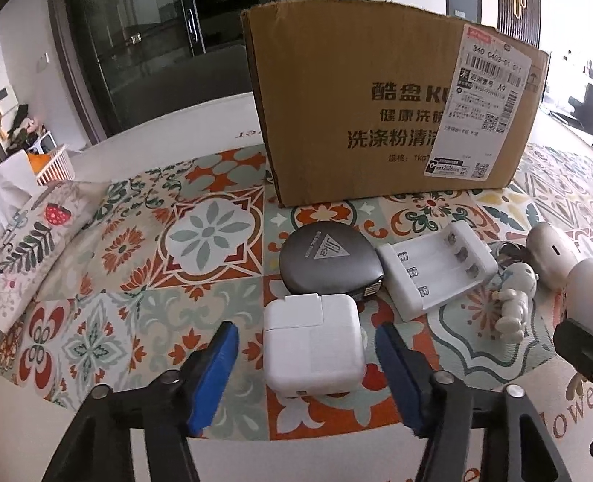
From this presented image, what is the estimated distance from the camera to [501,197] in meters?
0.201

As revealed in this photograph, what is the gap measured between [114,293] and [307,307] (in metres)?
0.165

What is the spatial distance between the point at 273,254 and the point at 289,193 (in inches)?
1.96

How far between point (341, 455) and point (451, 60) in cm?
24.2

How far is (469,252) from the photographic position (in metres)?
0.145

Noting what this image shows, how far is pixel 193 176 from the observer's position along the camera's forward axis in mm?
275

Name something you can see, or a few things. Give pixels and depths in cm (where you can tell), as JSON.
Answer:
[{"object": "leaf-printed fabric cushion", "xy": [23, 242]}, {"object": "white slatted basket", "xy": [55, 167]}, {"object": "colourful tile-patterned cloth", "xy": [206, 242], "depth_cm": 19.9}]

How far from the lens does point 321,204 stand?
0.698 ft

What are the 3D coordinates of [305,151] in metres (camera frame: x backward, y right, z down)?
(-0.173, 0.006, -0.061)

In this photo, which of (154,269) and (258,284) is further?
(154,269)

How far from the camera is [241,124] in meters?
0.368

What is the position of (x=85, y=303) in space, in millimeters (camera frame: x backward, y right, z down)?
(-171, -186, 50)

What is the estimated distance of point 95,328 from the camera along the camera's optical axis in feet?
0.507

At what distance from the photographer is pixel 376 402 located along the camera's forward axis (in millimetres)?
109

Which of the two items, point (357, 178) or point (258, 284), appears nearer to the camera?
point (258, 284)

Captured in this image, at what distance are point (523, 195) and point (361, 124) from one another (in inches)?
8.09

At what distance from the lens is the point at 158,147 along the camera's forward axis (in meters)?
0.369

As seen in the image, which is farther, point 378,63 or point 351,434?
point 378,63
